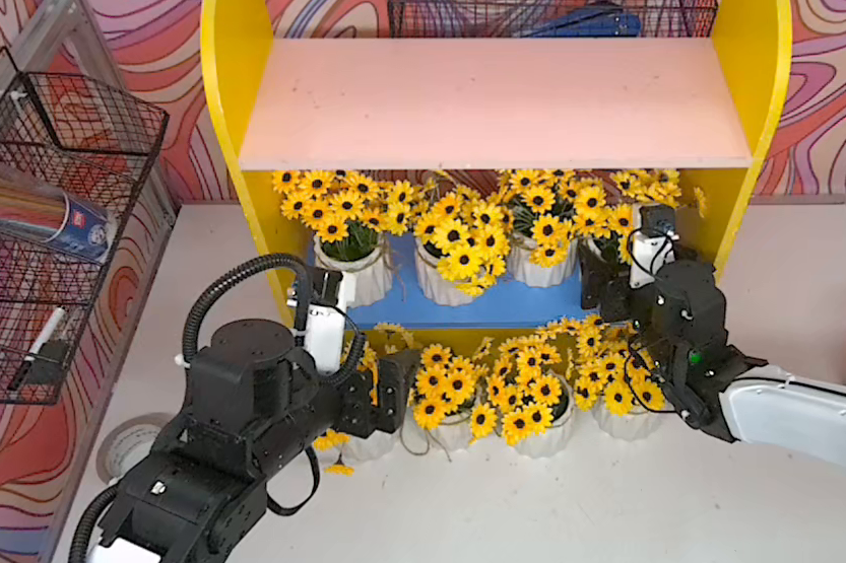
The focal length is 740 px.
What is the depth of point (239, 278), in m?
0.483
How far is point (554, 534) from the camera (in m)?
0.888
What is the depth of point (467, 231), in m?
0.811
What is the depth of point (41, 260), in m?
0.724
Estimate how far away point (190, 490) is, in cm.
49.0
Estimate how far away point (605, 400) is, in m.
0.879
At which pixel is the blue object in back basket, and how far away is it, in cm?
(602, 20), 90.3 cm
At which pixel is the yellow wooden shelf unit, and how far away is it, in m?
(416, 184), 0.904 m
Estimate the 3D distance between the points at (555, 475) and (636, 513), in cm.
10.7
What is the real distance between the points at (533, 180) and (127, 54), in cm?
61.2
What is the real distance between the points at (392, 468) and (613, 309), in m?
0.349
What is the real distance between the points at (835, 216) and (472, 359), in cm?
71.9
